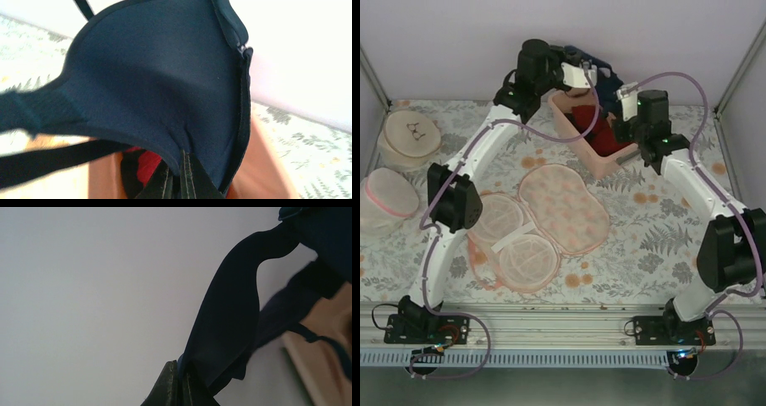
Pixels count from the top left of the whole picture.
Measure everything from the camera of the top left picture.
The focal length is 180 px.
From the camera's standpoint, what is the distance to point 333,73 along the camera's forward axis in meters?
0.31

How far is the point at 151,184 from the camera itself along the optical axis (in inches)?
2.47

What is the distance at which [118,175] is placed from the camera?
0.875 feet

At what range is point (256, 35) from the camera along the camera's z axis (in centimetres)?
30.1

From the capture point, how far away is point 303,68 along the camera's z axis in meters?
0.32

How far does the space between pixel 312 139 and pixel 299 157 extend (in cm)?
6.1

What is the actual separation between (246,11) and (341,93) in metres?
0.24

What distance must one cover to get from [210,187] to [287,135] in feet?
1.32

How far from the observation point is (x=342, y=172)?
1.149 feet

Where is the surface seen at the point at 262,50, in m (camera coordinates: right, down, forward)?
(0.155, -0.092, 0.319)

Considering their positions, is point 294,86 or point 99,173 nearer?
point 99,173

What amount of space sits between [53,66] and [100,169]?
0.33 meters

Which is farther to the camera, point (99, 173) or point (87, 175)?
point (99, 173)

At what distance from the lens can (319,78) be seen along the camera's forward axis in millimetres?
325

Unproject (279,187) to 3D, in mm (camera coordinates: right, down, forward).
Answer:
(107, 91, 184)

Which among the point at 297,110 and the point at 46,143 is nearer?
the point at 46,143

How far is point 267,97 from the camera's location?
0.41 m

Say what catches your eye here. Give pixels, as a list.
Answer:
- loose strap [50,161]
- red garments [147,161]
